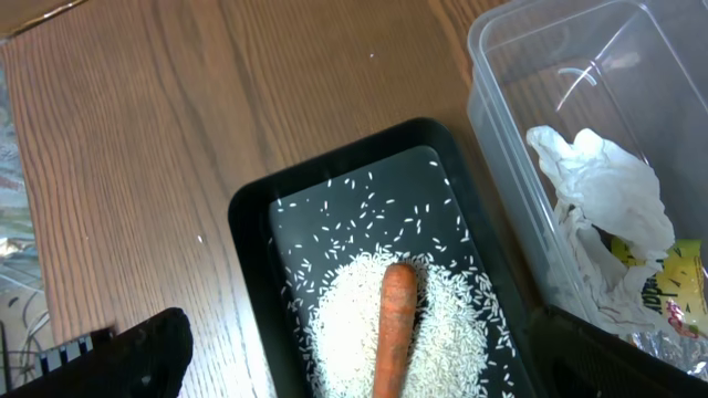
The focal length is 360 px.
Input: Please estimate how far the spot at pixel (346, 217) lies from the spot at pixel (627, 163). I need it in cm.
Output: That's roughly 21.7 cm.
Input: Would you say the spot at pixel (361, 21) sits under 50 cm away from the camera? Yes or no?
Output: yes
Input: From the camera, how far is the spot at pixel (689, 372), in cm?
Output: The depth is 24.4 cm.
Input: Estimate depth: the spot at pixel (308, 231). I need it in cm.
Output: Somewhere near 31.2 cm.
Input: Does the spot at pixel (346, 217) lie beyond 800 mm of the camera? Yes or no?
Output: no
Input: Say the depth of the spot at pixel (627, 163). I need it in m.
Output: The depth is 0.260 m.
